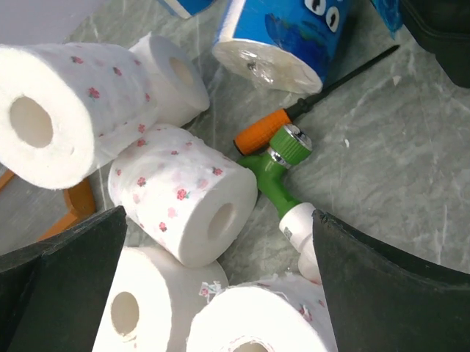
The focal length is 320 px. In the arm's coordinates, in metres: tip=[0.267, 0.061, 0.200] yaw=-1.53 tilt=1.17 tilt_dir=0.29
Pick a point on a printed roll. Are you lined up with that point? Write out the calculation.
Printed roll: at (63, 97)
Spot straight below the gripper: (323, 233)
Error right in the image ≈ -0.128 m
Error up in the image ≈ 0.091 m
Image right, in the arm's axes = (cos(yaw), sin(yaw)) = (cos(-1.53), sin(-1.53)) = (0.041, -0.999)
Image up, in the arm's axes = (-sin(yaw), cos(yaw)) = (0.999, 0.041)
Move = error right * image right + error up * image up = -0.128 * (0.041, -0.999) + 0.091 * (0.999, 0.041) = (0.086, 0.132) m
Target = tip + move = (0.267, 0.061) + (0.086, 0.132) = (0.353, 0.193) m
Distance to move = sqrt(0.086^2 + 0.132^2) = 0.158 m
Lined up (within 0.02 m)? 0.158 >= 0.02, so no
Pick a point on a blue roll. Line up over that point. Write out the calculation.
Blue roll: at (277, 37)
Spot straight below the gripper: (323, 233)
Error right in the image ≈ 0.001 m
Error up in the image ≈ 0.152 m
Image right, in the arm's axes = (cos(yaw), sin(yaw)) = (cos(-1.53), sin(-1.53)) = (0.041, -0.999)
Image up, in the arm's axes = (-sin(yaw), cos(yaw)) = (0.999, 0.041)
Move = error right * image right + error up * image up = 0.001 * (0.041, -0.999) + 0.152 * (0.999, 0.041) = (0.152, 0.005) m
Target = tip + move = (0.267, 0.061) + (0.152, 0.005) = (0.419, 0.066) m
Distance to move = sqrt(0.152^2 + 0.005^2) = 0.152 m
Already lined up (within 0.02 m)? 0.152 >= 0.02, so no
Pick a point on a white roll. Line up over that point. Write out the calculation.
White roll: at (180, 91)
Spot straight below the gripper: (323, 233)
Error right in the image ≈ -0.120 m
Error up in the image ≈ 0.149 m
Image right, in the arm's axes = (cos(yaw), sin(yaw)) = (cos(-1.53), sin(-1.53)) = (0.041, -0.999)
Image up, in the arm's axes = (-sin(yaw), cos(yaw)) = (0.999, 0.041)
Move = error right * image right + error up * image up = -0.120 * (0.041, -0.999) + 0.149 * (0.999, 0.041) = (0.144, 0.126) m
Target = tip + move = (0.267, 0.061) + (0.144, 0.126) = (0.411, 0.187) m
Distance to move = sqrt(0.144^2 + 0.126^2) = 0.191 m
Already lined up (within 0.02 m)? 0.191 >= 0.02, so no
